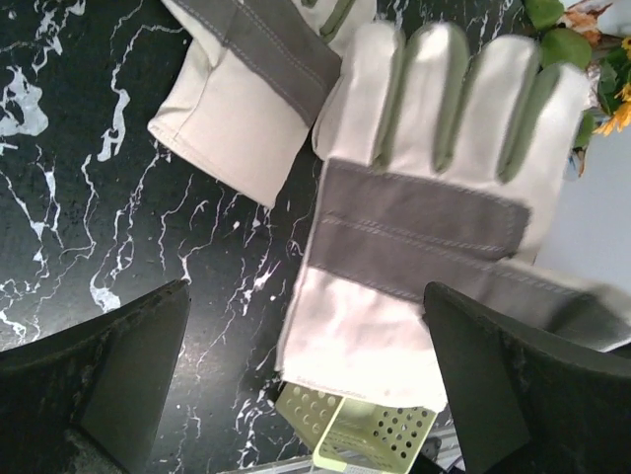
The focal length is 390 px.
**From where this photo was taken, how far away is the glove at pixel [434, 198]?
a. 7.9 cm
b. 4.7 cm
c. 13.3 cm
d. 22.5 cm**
d

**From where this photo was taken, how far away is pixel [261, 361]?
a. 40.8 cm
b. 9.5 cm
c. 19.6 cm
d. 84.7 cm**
a

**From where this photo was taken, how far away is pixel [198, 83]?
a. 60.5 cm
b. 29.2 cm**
b

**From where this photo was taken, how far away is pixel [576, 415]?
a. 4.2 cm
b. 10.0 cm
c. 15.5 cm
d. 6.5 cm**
d

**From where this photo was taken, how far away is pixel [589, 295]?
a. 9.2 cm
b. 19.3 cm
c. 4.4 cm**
b

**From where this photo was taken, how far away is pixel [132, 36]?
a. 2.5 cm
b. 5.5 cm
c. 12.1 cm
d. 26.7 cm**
d

